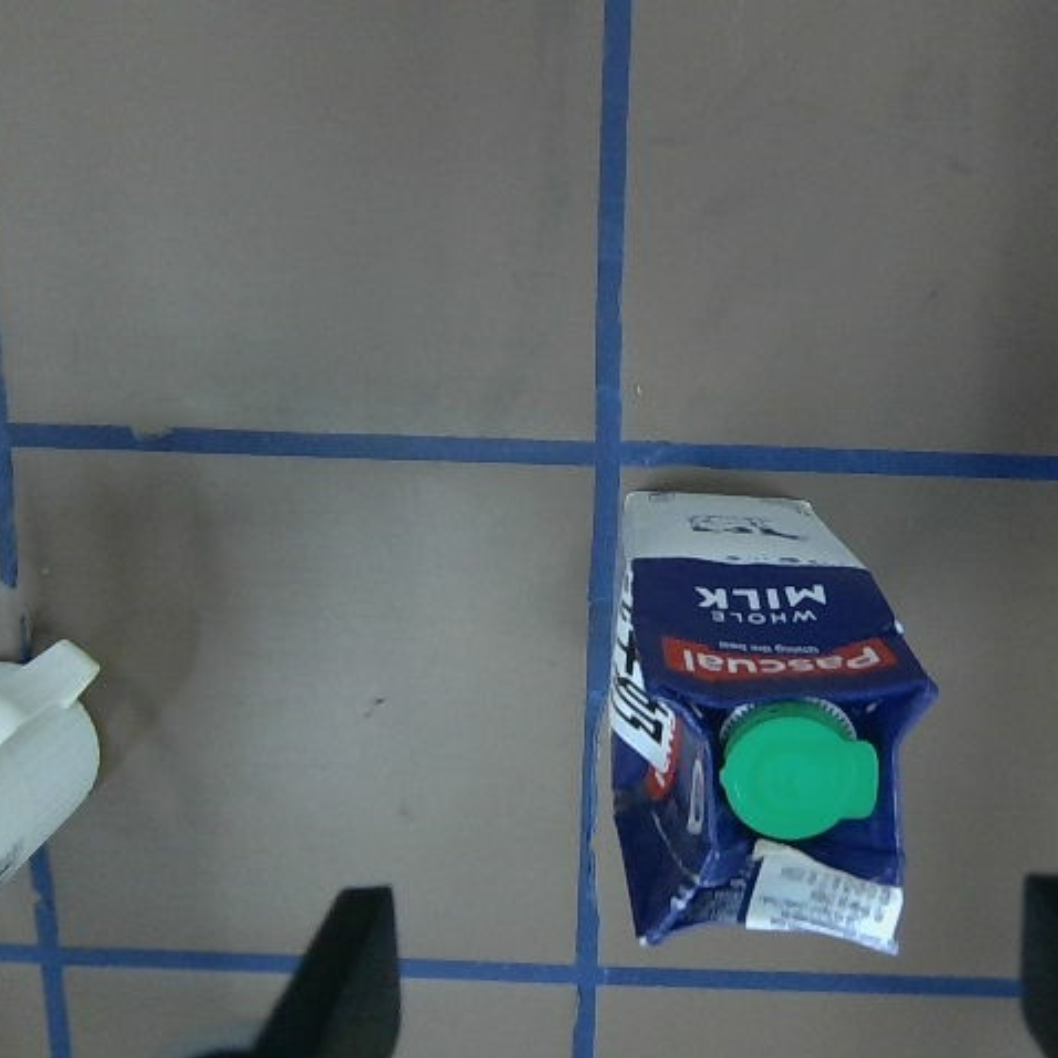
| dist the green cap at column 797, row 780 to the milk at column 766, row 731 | 1.4 cm |
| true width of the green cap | 3.6 cm |
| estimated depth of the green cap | 23.4 cm |
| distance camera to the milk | 23.3 cm |
